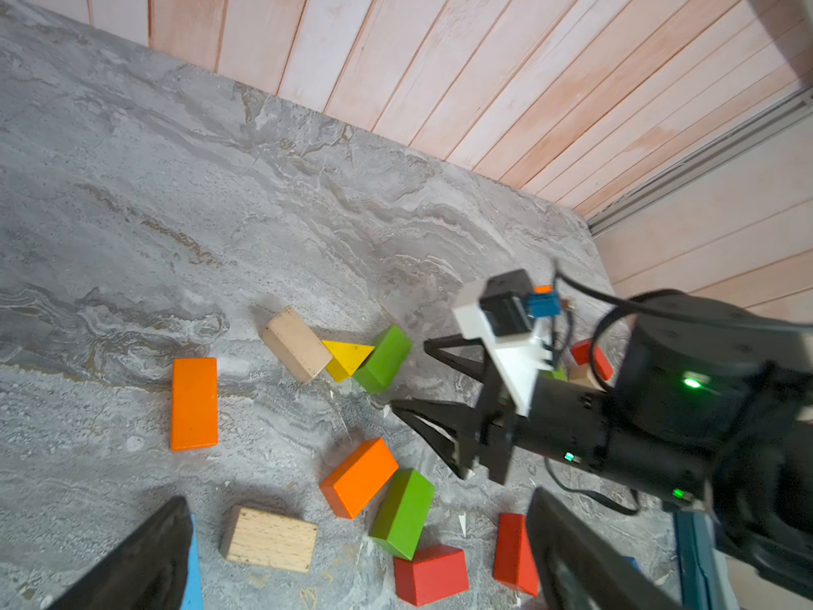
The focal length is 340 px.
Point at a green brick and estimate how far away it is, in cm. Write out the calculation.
Position in the image: (399, 522)
Opposite edges: (381, 504), (425, 521)
Apparent size = sqrt((425 - 381)^2 + (521 - 504)^2) = 47 px
Actual size ≈ 3.9 cm
Distance = focal length * actual size / apparent size = 340 * 3.9 / 47 = 28.2 cm
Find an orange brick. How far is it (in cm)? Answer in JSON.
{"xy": [365, 471], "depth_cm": 28.1}
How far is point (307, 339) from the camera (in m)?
0.297
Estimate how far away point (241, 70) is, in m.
0.395
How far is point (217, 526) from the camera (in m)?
0.245
